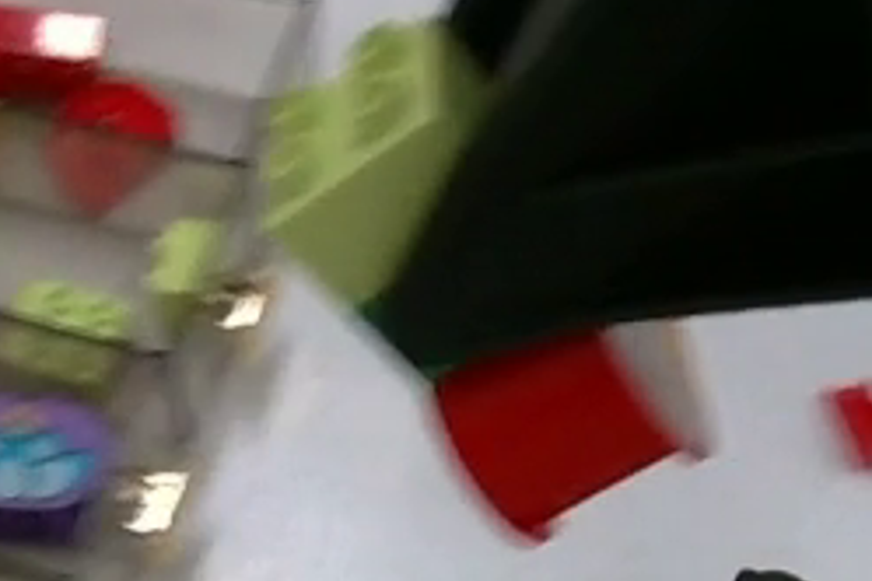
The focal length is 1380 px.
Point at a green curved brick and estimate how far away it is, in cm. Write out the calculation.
Location: (365, 145)
Edges: (298, 260), (422, 25)
Span in pixels = √((422 - 298)² + (260 - 25)²) = 266 px
Actual span ≈ 4.1 cm
Depth = focal length · actual span / span in pixels = 1380 · 4.1 / 266 = 21.3 cm
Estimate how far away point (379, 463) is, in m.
0.488
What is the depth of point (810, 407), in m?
0.500
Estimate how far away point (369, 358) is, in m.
0.508
